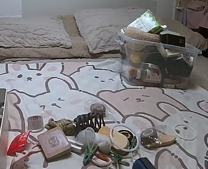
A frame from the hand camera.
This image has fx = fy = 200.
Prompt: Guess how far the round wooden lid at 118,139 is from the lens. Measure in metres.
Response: 0.470 m

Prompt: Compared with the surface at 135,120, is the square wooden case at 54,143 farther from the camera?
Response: nope

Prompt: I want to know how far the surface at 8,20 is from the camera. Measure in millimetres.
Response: 1101 mm

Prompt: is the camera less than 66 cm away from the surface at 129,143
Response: yep

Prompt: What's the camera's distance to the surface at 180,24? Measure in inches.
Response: 65.1 in

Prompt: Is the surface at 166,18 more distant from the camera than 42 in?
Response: yep

